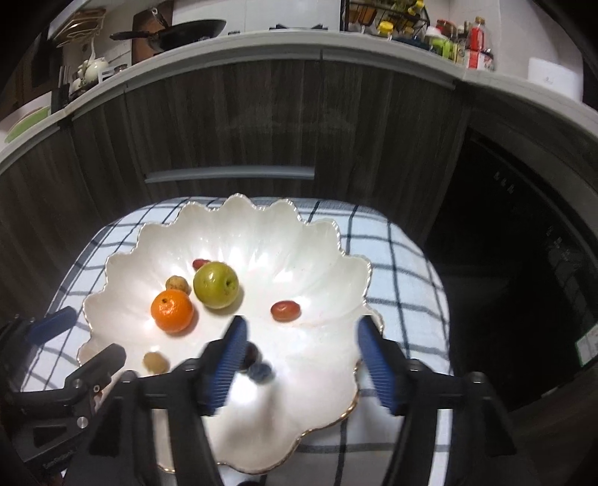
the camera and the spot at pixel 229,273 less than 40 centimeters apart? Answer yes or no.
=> yes
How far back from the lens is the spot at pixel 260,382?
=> 17.9 centimeters
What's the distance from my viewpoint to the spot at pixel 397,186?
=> 62.7 centimeters
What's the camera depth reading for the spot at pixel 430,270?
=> 28.8 centimeters
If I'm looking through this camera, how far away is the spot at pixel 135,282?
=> 21.8 centimeters
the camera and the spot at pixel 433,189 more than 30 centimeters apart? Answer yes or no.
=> yes
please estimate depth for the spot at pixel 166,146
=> 55.8 centimeters
